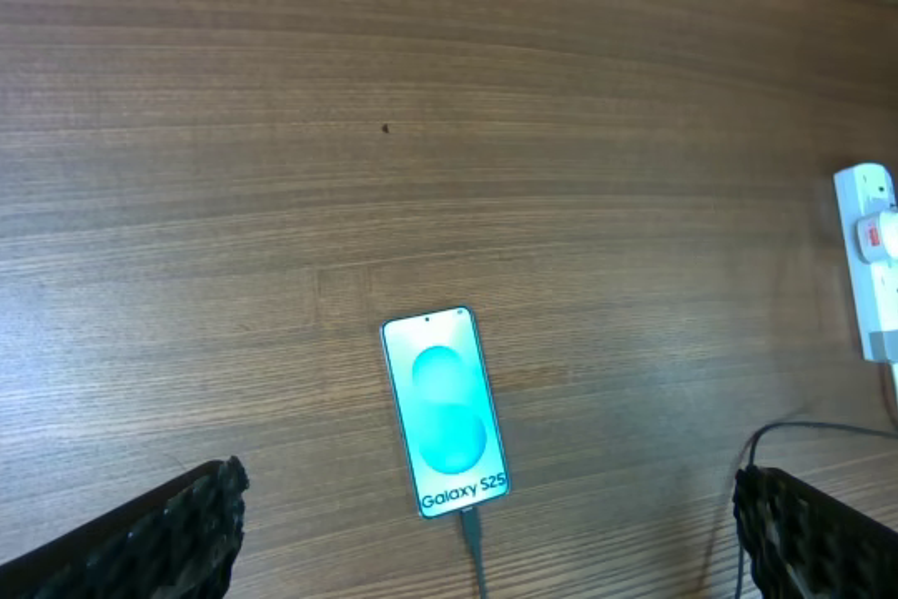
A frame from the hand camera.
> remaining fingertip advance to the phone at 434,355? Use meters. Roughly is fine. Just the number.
0.27
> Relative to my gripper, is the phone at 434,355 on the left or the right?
left
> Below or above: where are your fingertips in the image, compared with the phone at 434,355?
below
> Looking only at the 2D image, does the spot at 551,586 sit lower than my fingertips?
yes
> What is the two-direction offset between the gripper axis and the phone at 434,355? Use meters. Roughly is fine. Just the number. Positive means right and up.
[-0.05, -0.14]
